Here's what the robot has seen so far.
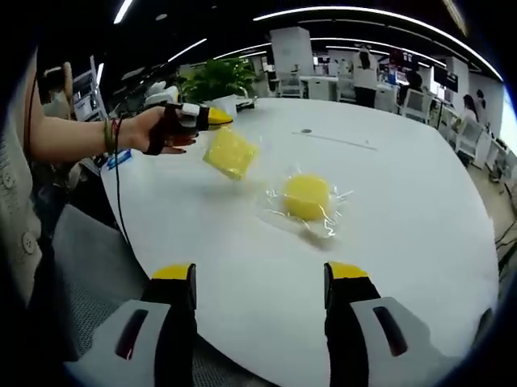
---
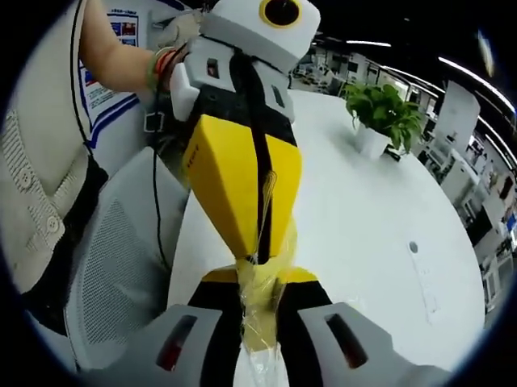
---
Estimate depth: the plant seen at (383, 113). 0.439 m
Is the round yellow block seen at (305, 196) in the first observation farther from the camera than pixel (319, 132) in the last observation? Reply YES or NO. NO
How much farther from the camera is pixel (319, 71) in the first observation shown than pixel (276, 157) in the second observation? 4.007 m
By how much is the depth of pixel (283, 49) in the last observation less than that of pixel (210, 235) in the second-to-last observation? 0.198 m
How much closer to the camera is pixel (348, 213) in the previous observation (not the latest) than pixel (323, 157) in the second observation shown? 0.309 m
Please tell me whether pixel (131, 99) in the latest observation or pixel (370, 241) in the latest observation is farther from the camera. pixel (131, 99) in the latest observation
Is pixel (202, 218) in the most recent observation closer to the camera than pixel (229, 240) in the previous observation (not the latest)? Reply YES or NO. NO
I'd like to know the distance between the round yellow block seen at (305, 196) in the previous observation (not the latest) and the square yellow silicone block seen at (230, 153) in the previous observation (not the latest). 0.158 m
